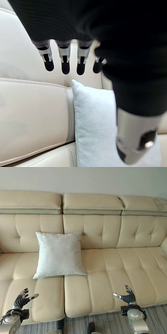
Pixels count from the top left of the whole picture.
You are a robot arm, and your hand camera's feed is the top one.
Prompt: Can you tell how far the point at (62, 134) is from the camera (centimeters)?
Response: Around 37.4 cm.

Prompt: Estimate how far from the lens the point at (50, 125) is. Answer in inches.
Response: Around 13.5 in.

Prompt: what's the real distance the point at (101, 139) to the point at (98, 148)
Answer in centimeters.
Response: Around 3.1 cm.

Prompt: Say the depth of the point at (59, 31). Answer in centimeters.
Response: Around 7.3 cm.

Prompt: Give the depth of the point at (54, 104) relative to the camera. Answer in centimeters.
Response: Around 36.8 cm.

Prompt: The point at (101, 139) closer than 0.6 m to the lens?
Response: Yes.

